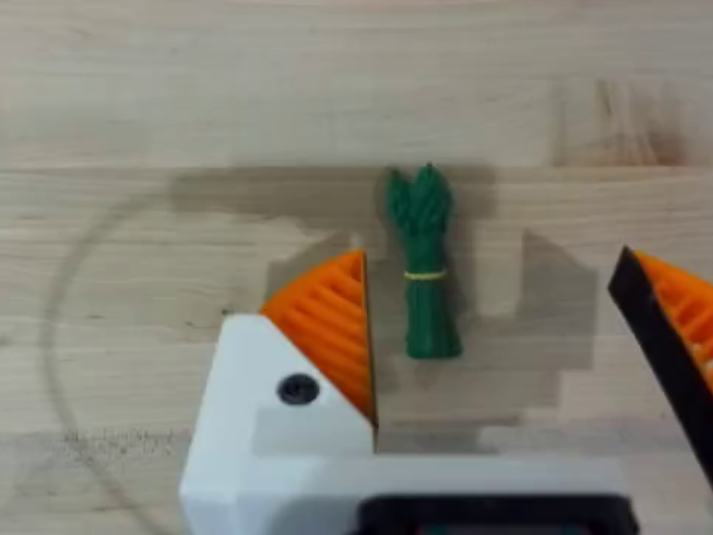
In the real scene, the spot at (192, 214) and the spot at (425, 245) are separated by 113 mm, point to point.
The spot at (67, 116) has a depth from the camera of 226 mm.
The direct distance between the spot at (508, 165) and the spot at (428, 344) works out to 103 mm.
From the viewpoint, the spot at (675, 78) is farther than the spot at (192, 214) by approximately 45 mm.
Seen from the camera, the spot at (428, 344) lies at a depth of 281 mm.
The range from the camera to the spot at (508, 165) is 284 mm.
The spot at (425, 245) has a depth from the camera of 270 mm.
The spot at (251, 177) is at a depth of 253 mm.
